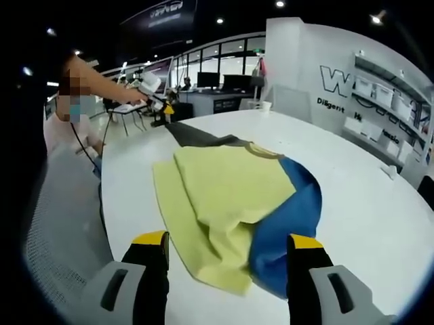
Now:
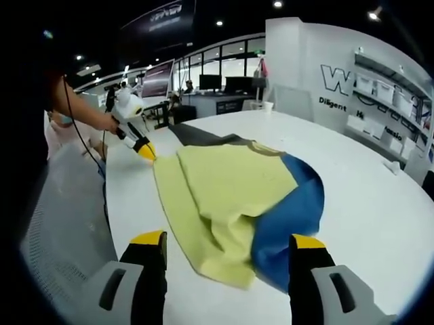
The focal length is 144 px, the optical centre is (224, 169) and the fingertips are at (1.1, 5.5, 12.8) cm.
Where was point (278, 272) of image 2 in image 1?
[276, 279]
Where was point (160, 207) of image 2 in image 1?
[157, 210]
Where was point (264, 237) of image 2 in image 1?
[261, 243]
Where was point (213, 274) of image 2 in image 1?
[210, 280]
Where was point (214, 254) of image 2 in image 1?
[212, 261]
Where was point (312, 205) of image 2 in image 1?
[309, 211]
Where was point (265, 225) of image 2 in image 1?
[263, 232]
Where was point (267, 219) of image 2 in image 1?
[265, 226]
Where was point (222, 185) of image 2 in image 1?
[220, 189]
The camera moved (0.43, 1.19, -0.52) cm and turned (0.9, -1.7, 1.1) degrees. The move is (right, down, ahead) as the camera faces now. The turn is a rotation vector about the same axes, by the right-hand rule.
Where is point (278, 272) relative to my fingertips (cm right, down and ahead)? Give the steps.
In image 1: (276, 279)
Lens distortion: too large to triangulate
Depth ≈ 14.1 cm
Right of the camera ≈ 6.9 cm
Down from the camera ≈ 13.3 cm
Offset = (right, down, depth) - fingertips = (6.9, 13.3, 14.1) - (1.1, 5.5, 12.8) = (5.8, 7.8, 1.3) cm
Would the fingertips close on that exact spot? no
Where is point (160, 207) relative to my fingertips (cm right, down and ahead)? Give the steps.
In image 1: (157, 210)
Lens distortion: too large to triangulate
Depth ≈ 24.0 cm
Right of the camera ≈ -11.9 cm
Down from the camera ≈ 7.0 cm
Offset = (right, down, depth) - fingertips = (-11.9, 7.0, 24.0) - (1.1, 5.5, 12.8) = (-13.0, 1.5, 11.2) cm
Would the fingertips close on that exact spot? no
